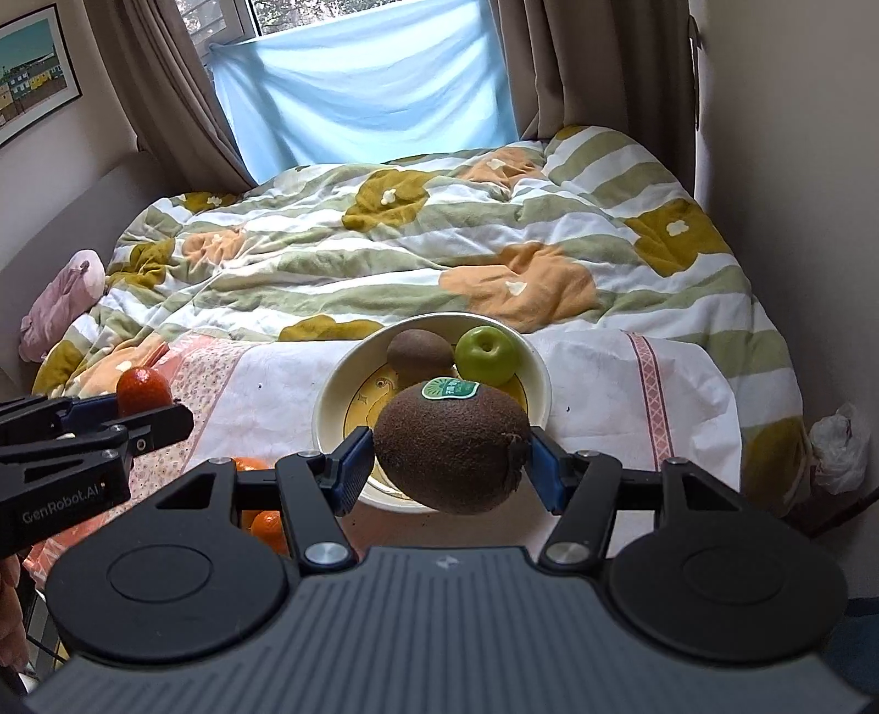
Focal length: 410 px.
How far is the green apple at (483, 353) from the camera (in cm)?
34.2
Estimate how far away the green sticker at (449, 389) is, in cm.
13.2
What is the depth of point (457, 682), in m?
0.033
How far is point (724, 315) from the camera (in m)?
0.524
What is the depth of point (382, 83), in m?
1.299
